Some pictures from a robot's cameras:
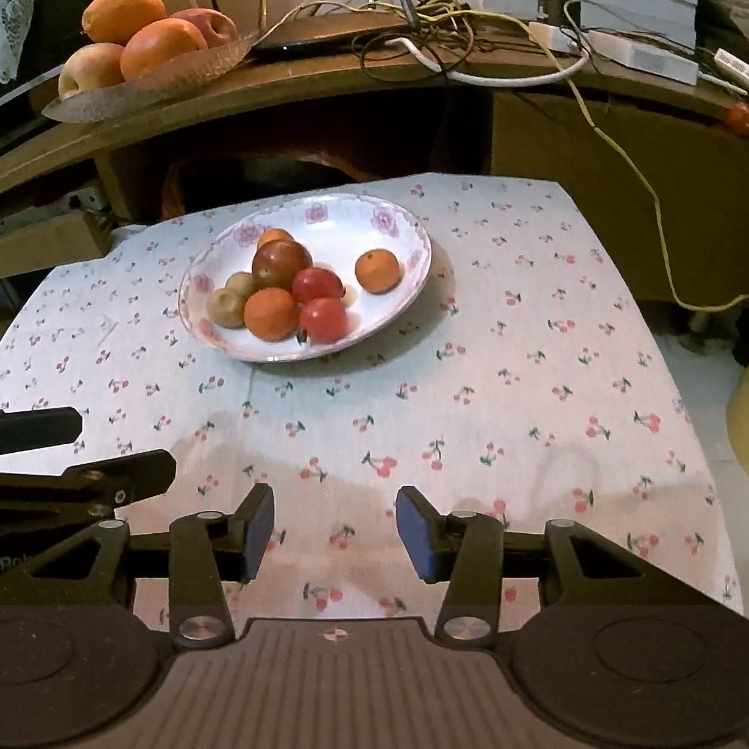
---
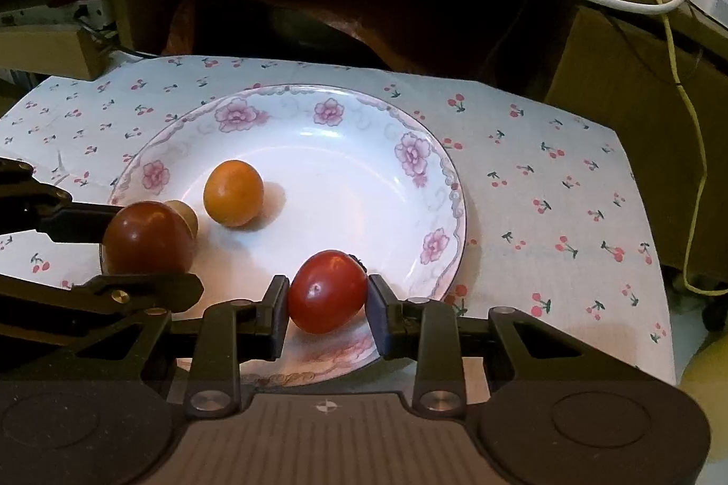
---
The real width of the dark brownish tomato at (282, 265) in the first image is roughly 42 millimeters.
